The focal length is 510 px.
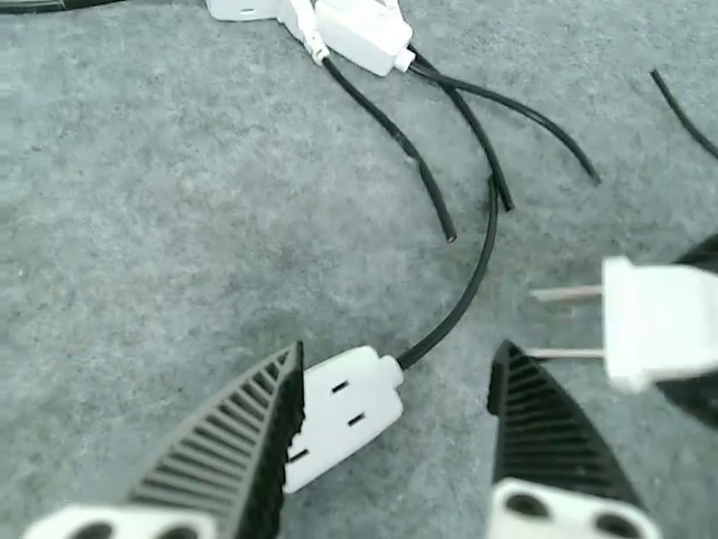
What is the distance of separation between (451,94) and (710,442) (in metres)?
0.204

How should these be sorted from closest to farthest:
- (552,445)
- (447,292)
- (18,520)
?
(552,445)
(18,520)
(447,292)

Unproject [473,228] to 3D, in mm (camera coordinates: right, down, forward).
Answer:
(58, -17, 238)

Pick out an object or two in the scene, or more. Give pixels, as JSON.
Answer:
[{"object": "black cord", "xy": [472, 282]}]

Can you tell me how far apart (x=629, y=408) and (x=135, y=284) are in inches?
8.47

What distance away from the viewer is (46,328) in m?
0.177

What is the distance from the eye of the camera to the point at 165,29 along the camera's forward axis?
219 millimetres

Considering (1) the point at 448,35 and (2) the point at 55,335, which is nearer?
(2) the point at 55,335

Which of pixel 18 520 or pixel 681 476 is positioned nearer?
pixel 18 520

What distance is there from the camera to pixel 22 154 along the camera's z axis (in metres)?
0.190

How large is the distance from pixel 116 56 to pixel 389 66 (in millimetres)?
121

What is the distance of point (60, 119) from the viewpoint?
19.8cm

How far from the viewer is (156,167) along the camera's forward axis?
20.3 cm

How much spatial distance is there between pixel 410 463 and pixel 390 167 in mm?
127

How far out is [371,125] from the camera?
238 mm

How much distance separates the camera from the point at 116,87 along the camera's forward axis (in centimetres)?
20.7

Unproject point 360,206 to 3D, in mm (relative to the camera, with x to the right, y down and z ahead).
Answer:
(5, -26, 223)

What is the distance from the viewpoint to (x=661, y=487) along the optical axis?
22.2 cm
